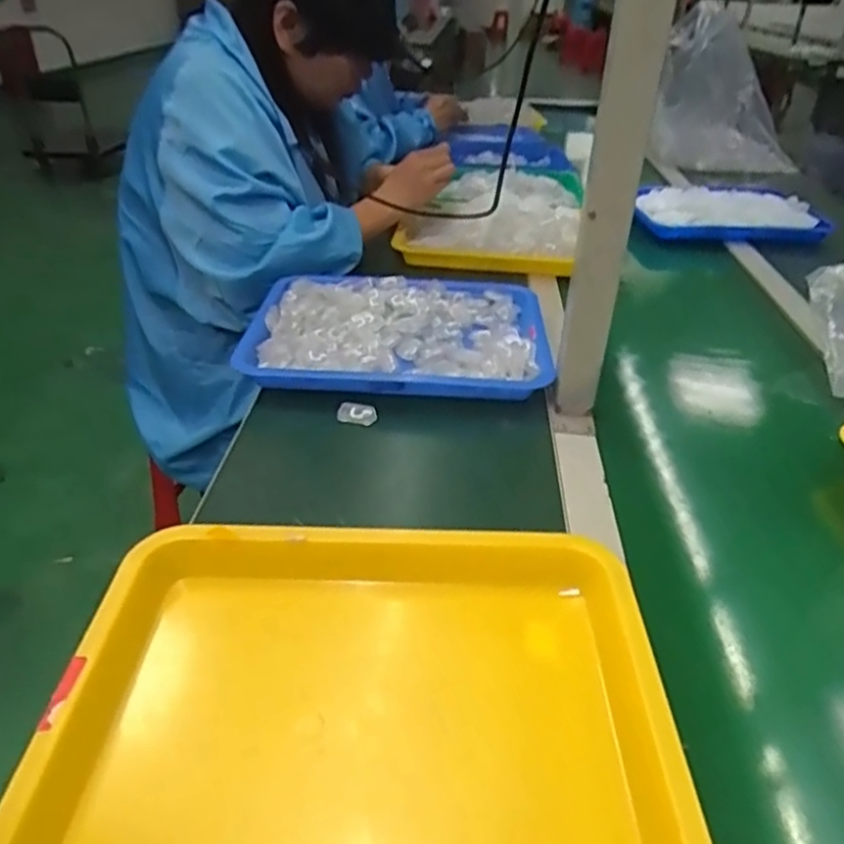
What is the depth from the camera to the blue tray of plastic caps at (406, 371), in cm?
77.2
